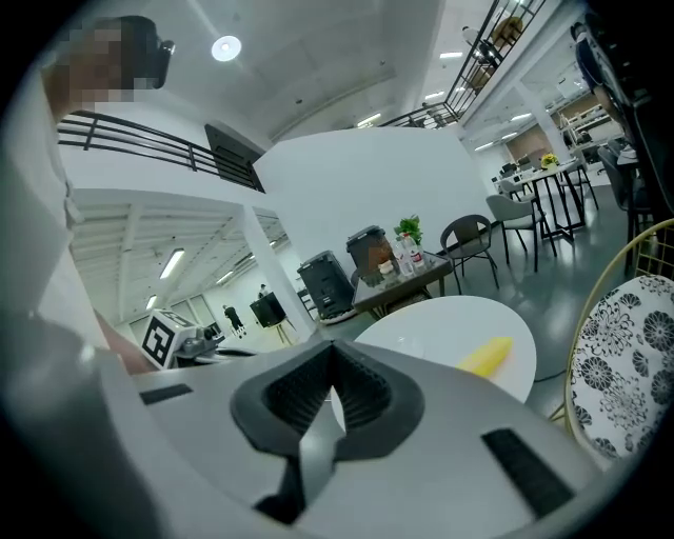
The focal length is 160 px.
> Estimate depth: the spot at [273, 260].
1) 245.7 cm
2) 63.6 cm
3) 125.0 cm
1) 245.7 cm
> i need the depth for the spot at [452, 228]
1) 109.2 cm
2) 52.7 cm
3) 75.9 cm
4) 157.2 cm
4) 157.2 cm
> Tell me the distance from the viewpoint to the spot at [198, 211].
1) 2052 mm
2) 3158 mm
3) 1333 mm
1) 2052 mm
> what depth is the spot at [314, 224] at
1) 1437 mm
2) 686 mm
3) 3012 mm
3) 3012 mm
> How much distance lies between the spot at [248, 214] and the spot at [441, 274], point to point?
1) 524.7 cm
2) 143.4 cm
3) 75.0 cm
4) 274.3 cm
4) 274.3 cm
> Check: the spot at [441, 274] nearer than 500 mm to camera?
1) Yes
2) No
2) No
